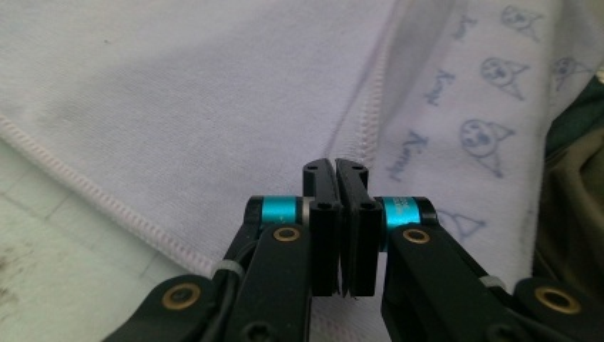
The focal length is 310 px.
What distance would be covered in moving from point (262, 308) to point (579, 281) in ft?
0.772

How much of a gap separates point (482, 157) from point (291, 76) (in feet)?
0.332

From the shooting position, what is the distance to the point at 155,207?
4.33 inches

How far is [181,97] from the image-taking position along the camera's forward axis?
5.78 inches

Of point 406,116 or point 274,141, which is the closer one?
point 274,141

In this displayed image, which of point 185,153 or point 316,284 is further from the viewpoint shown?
point 185,153

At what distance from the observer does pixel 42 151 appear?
0.445 ft

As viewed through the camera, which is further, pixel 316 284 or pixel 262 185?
pixel 262 185

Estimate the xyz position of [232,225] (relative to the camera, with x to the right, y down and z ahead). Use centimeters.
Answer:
(-2.4, 1.9, 10.9)

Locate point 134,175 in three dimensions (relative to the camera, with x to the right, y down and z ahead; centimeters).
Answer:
(-6.4, 0.2, 11.8)

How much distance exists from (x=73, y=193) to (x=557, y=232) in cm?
29.1

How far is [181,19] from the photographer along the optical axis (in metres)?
0.173

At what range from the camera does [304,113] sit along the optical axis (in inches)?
5.79

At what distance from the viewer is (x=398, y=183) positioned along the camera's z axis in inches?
5.30

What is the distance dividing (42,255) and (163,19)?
0.433 ft

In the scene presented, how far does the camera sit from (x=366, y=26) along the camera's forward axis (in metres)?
0.172

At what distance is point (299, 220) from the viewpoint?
3.27 inches

